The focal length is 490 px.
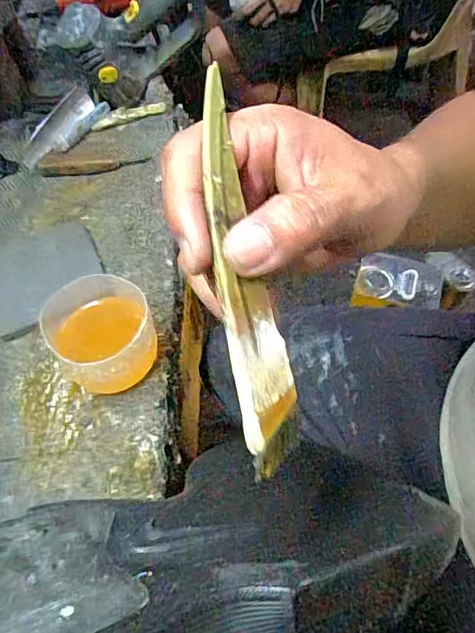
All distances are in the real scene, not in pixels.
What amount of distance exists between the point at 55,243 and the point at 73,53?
0.284 meters

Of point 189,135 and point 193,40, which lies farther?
point 193,40

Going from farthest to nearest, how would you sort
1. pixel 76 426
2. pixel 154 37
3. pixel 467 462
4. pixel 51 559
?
1. pixel 154 37
2. pixel 76 426
3. pixel 467 462
4. pixel 51 559

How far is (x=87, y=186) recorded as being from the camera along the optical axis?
2.003 feet

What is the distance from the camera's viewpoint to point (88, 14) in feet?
1.991

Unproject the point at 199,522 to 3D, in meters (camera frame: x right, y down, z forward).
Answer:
(-0.015, 0.079, 0.199)

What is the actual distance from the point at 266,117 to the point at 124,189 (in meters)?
0.456

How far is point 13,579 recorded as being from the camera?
0.567 feet

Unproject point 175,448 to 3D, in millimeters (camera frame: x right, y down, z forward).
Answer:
(-57, 117, 455)

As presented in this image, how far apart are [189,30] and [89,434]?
595mm

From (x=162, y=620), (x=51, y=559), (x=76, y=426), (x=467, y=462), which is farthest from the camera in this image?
(x=76, y=426)

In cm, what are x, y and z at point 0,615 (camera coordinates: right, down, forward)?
(-7.3, 9.0, 15.8)

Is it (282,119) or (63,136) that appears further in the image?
(63,136)

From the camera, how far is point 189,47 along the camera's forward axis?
2.357 feet

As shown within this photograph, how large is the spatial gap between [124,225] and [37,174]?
155 mm

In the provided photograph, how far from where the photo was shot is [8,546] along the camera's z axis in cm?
18.8

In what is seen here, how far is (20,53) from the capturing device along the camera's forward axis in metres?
0.637

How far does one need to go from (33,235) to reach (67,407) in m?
0.220

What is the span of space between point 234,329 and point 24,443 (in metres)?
0.376

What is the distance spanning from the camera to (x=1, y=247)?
1.838 feet

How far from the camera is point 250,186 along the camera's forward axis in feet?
0.636

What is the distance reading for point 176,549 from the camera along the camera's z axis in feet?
0.601

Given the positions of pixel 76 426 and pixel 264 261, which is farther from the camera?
pixel 76 426
